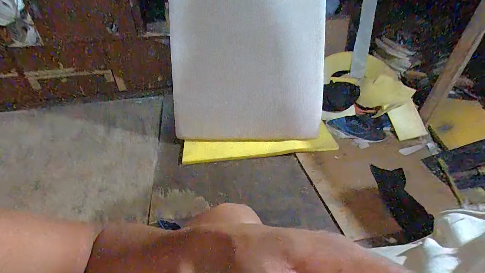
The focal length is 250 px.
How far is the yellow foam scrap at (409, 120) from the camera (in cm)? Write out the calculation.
Edges: (399, 106), (414, 138)
Physical size: about 16.0 cm
Size in pixels = sqrt((414 - 399)^2 + (138 - 106)^2) = 35 px
Distance from the camera = focal length * physical size / size in pixels = 250 * 16.0 / 35 = 114.3 cm
